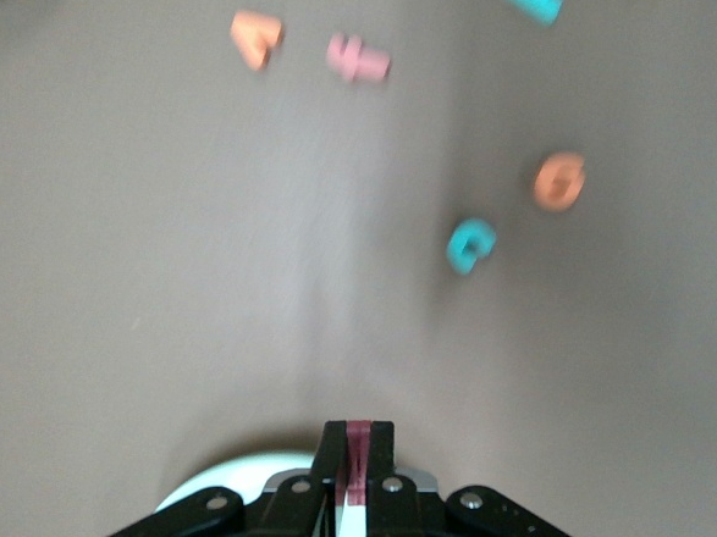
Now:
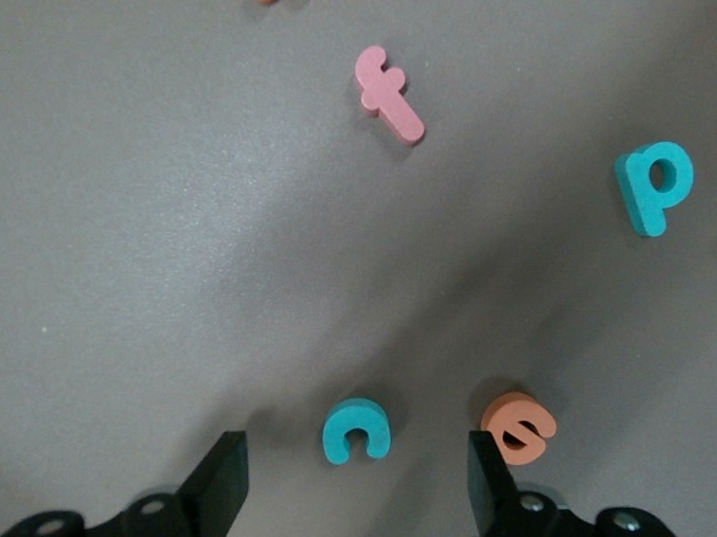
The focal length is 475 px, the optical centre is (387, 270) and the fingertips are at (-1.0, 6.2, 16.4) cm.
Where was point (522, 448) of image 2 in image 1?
[570, 184]
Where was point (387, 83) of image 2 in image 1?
[353, 48]
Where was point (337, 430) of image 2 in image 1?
[457, 250]
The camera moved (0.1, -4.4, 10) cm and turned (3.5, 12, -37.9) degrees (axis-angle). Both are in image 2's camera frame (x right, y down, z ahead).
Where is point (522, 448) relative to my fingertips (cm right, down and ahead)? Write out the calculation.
Match in image 1: (570, 184)
Lens distortion: small
With the camera's turn undone = (570, 184) rotated by (-3.5, -12, 37.9) degrees = (473, 307)
Disparity in y = 307 - 448 = -141 px
Pixels from centre = 307 - 270 = 37 px
Depth = (focal length * move down - pixels from centre * move ahead) / disparity = (475 * (-4.4) - 37 * 10) / (-141) = (-2090 - 370) / (-141) = -2460 / (-141) = 17.4 cm
Right of the camera = (x - centre x) * depth / focal length = (522 - 387) * 17.4 / 475 = 4.9 cm
Down from the camera = (y - centre y) * depth / focal length = (448 - 270) * 17.4 / 475 = 6.5 cm
Offset = (right, down, depth) - fingertips = (4.9, 6.5, 17.4) - (-1.0, 6.2, 16.4) = (5.9, 0.3, 1.0) cm
If I closed now, would that point be between the fingertips? no
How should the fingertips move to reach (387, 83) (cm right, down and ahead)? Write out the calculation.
Match in image 1: (353, 48)
Lens distortion: small
With the camera's turn undone = (353, 48) rotated by (-3.5, -12, 37.9) degrees = (394, 74)
Disparity in y = 74 - 83 = -9 px, too small to triangulate
Estimated depth ~ 15.5 cm
Right of the camera = (x - centre x) * depth / focal length = (387 - 387) * 15.5 / 475 = 0.0 cm
Down from the camera = (y - centre y) * depth / focal length = (83 - 270) * 15.5 / 475 = -6.1 cm
Offset = (right, down, depth) - fingertips = (0.0, -6.1, 15.5) - (-1.0, 6.2, 16.4) = (1.0, -12.3, -0.9) cm
If I closed now, would that point be between the fingertips? no
